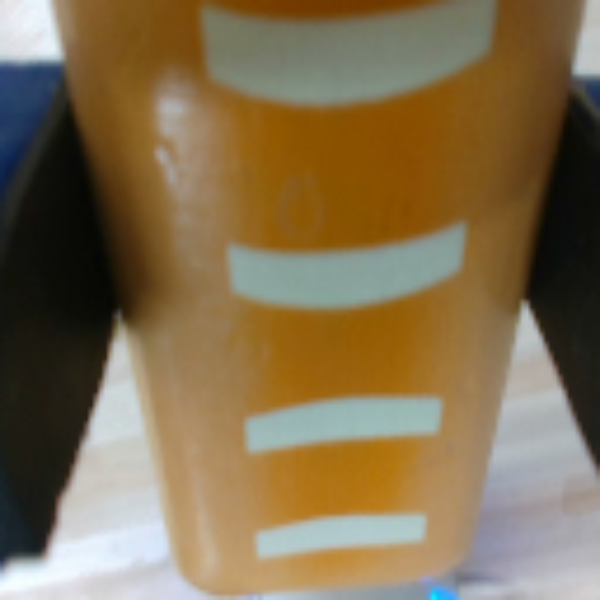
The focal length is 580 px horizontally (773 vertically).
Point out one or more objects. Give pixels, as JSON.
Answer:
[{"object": "bread", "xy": [330, 307]}]

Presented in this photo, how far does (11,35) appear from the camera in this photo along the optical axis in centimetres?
25.9

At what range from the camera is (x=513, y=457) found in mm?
381

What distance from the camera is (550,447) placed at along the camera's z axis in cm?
37.0

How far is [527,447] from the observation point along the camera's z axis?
373 millimetres

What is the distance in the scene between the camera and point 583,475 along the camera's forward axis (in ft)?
1.229

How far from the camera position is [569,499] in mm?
386

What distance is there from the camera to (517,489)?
0.391 meters
